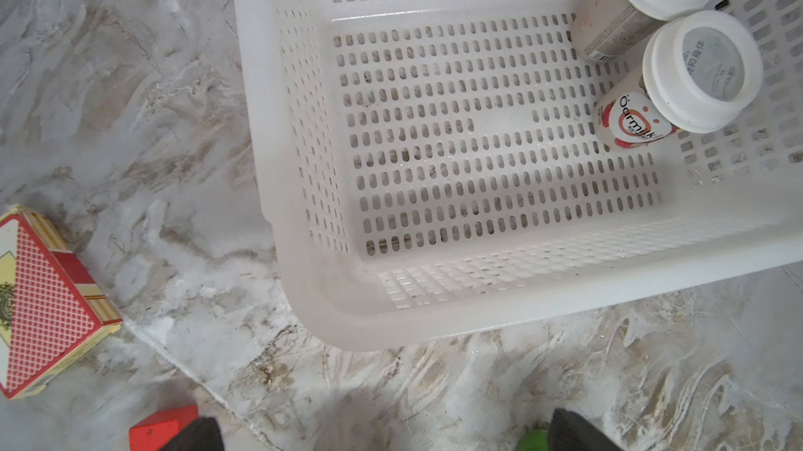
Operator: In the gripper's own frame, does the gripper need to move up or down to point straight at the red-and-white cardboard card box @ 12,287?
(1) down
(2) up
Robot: (1) down
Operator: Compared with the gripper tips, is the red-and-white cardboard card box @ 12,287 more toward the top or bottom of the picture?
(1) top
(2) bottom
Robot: (1) top
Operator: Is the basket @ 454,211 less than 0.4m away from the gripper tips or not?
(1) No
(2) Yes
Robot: (2) Yes
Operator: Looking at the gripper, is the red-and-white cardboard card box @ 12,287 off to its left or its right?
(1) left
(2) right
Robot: (1) left
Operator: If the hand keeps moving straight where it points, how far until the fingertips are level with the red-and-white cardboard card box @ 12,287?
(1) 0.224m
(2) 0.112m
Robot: (2) 0.112m
